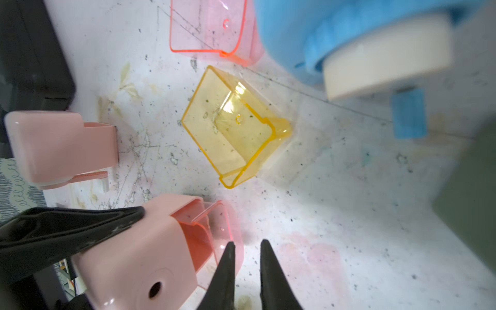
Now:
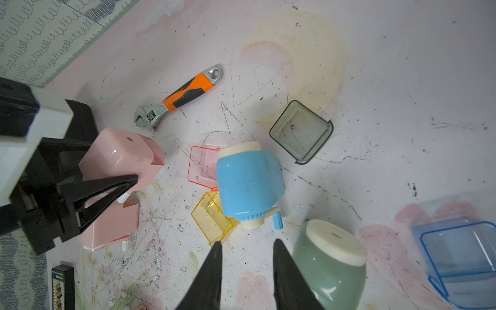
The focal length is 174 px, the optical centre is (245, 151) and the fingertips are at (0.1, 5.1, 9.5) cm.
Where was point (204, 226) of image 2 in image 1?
[212, 152]
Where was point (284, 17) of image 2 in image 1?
out of view
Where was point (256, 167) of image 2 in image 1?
out of view
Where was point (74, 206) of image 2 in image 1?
out of view
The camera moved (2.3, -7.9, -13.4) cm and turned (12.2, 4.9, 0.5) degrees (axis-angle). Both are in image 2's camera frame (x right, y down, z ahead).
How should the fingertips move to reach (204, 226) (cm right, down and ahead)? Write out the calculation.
Same point in image 1: (212, 152)
Lens distortion: small, but non-square pixels can throw off triangulation
Depth ≈ 28.2 cm
Right of the camera ≈ -6.6 cm
Down from the camera ≈ 11.2 cm
From the fingertips = (right, down, depth) - fingertips = (-6.6, 11.2, 28.2) - (0.1, 5.1, 9.5) = (-6.7, 6.1, 18.7) cm
Between the fingers? no
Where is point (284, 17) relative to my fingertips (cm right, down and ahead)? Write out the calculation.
Same point in image 1: out of view, so can't triangulate
Depth ≈ 23.7 cm
Right of the camera ≈ 5.4 cm
Down from the camera ≈ -17.1 cm
From the fingertips = (right, down, depth) - fingertips = (5.4, -17.1, 23.7) - (0.1, 5.1, 9.5) = (5.3, -22.2, 14.2) cm
Between the fingers? no
